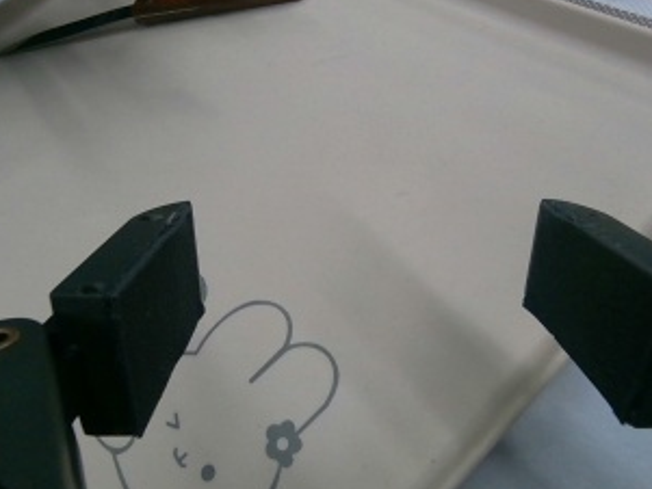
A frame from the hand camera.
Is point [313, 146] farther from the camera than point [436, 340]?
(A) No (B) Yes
(B) Yes

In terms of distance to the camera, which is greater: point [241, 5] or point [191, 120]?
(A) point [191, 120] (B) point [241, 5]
(B) point [241, 5]

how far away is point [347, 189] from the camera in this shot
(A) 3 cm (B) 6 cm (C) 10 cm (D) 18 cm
(D) 18 cm

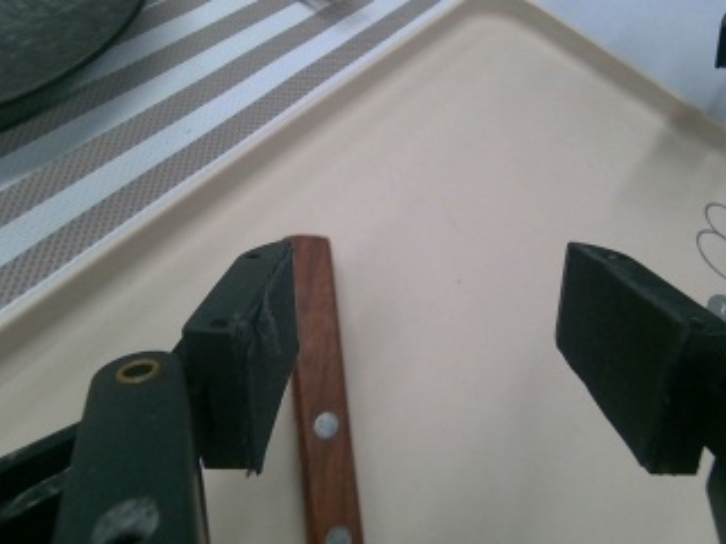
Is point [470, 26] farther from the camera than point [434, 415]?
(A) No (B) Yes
(B) Yes

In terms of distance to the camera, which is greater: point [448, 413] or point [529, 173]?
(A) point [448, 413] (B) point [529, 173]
(B) point [529, 173]

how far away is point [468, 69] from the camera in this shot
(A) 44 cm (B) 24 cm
(B) 24 cm

